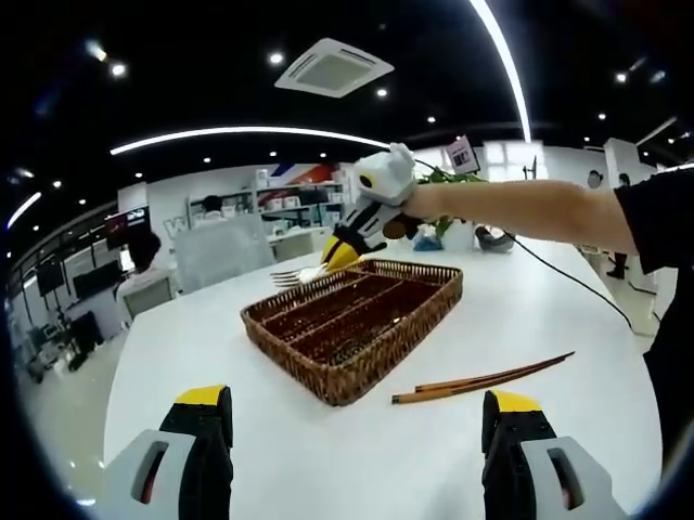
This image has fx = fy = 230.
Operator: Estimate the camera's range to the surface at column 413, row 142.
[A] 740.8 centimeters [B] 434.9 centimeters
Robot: B
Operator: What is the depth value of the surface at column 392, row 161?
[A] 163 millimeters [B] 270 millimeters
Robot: B
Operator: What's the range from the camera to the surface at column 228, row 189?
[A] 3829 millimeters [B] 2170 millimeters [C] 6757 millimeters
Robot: A
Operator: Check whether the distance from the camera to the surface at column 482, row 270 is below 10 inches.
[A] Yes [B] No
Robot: B
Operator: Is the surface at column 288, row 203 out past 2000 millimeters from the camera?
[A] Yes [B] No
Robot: A
